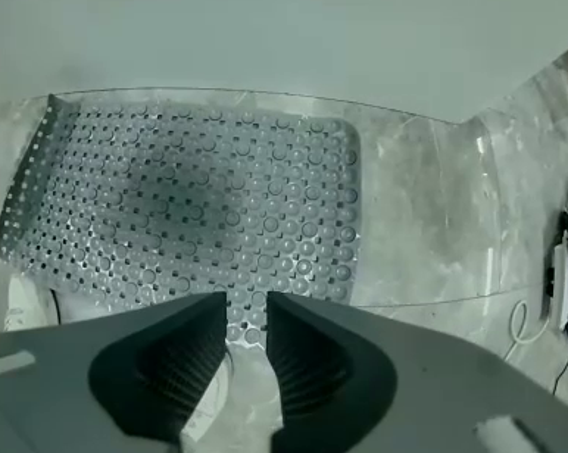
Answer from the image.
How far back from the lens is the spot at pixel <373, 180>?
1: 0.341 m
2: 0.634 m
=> 1
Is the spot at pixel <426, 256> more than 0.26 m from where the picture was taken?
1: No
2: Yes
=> 2
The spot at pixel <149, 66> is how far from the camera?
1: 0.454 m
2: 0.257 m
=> 2
